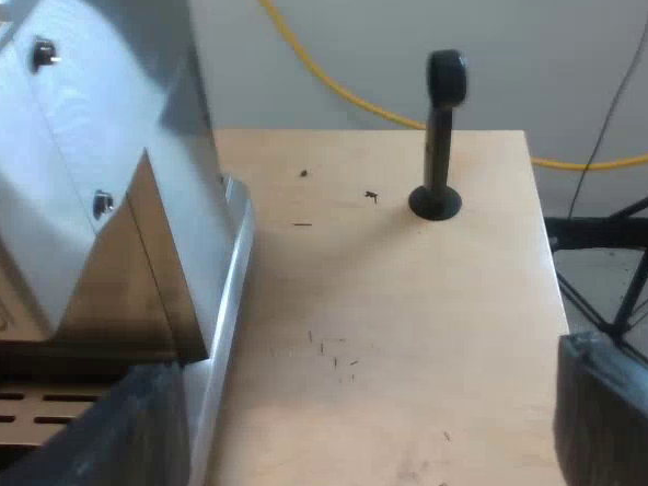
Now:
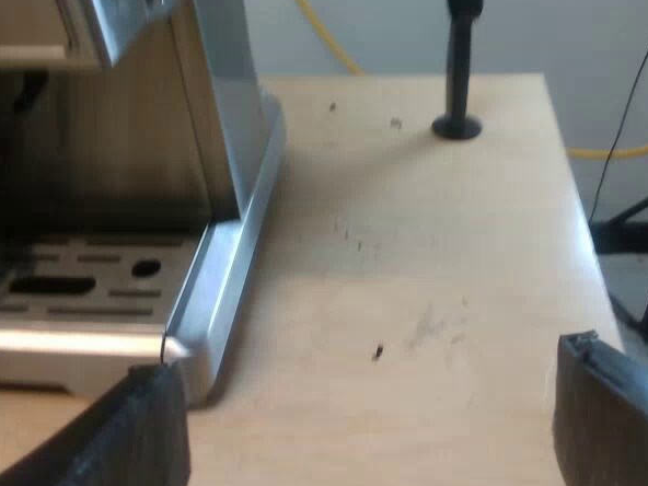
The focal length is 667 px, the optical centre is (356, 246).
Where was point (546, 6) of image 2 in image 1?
[525, 21]
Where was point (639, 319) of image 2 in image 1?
[611, 320]
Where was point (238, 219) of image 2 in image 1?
[206, 358]
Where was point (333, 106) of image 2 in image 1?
[305, 173]
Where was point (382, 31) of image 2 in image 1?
[353, 43]
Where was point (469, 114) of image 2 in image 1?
[448, 187]
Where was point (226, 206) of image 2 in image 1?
[192, 345]
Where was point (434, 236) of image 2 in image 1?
[414, 349]
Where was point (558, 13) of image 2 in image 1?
[537, 29]
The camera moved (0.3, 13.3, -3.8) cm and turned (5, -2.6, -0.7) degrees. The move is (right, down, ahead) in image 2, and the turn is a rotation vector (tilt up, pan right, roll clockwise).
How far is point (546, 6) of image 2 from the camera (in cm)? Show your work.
In image 1: (525, 21)
Lens distortion: small
Without the rotation = (525, 21) rotated by (-5, 2.6, 0.7) degrees = (555, 84)
Shift in y = 84 − 6 = 78 px
Pixels from centre = 84 − 246 = -162 px
Depth = (focal length × move down − pixels from centre × move ahead) / shift = (667 × 13.3 − (-162) × (-3.8)) / 78 = (8871.1 − 615.6) / 78 = 8255.5 / 78 = 105.8 cm
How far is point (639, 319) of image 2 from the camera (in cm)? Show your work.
In image 1: (611, 320)
Lens distortion: small
Without the rotation = (611, 320) rotated by (-5, 2.6, 0.7) degrees = (649, 385)
Shift in y = 385 − 319 = 66 px
Pixels from centre = 385 − 246 = 139 px
Depth = (focal length × move down − pixels from centre × move ahead) / shift = (667 × 13.3 − 139 × (-3.8)) / 66 = (8871.1 − (-528.2)) / 66 = 9399.3 / 66 = 142.4 cm
